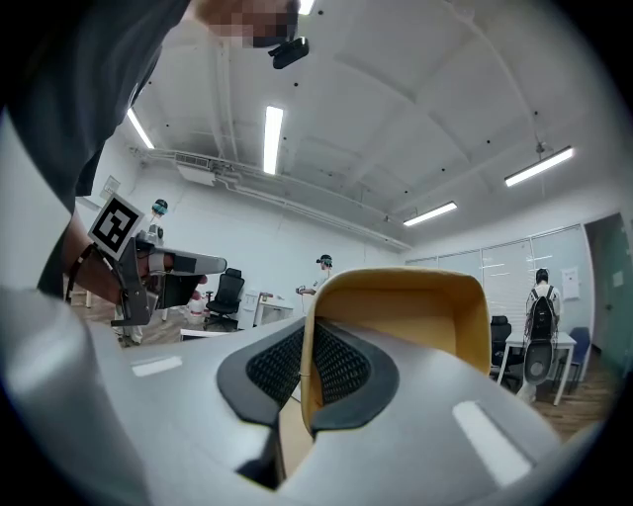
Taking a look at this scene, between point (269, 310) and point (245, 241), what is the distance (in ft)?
5.651

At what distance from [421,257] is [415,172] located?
8.366 ft

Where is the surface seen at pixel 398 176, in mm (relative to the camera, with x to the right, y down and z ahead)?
(1990, -1769, 3158)

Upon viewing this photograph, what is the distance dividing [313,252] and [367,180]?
2.385 metres

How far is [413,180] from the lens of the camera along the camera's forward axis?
3.101 meters

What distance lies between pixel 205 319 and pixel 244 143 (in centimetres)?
388.1

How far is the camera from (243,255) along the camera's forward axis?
3322mm

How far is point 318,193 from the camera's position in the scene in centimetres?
414.7

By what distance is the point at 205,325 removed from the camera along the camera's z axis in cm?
227.0

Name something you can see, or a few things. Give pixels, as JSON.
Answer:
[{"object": "yellow chair", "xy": [397, 307]}]

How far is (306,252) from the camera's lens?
150.99 inches

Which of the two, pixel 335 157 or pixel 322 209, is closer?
pixel 335 157

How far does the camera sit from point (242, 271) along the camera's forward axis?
3228mm

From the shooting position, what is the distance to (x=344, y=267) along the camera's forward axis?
4.114 metres

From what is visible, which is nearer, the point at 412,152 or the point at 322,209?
the point at 412,152

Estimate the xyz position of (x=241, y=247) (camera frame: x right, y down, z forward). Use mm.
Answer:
(-1787, -29, 3346)

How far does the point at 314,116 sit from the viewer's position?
86.70 inches
